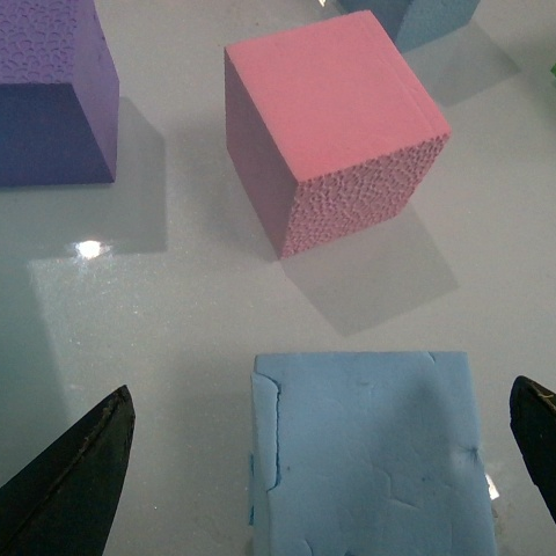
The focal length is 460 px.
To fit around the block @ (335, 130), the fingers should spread 8 cm.
